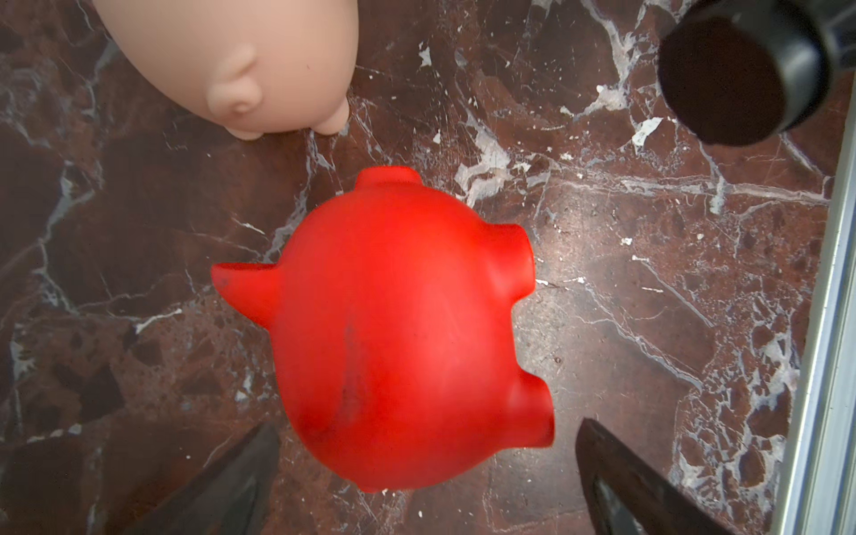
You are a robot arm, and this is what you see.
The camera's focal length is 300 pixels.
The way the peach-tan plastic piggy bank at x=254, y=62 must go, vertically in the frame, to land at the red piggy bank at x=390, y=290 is down.
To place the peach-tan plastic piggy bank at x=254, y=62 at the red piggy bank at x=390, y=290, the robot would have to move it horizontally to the right in the image.
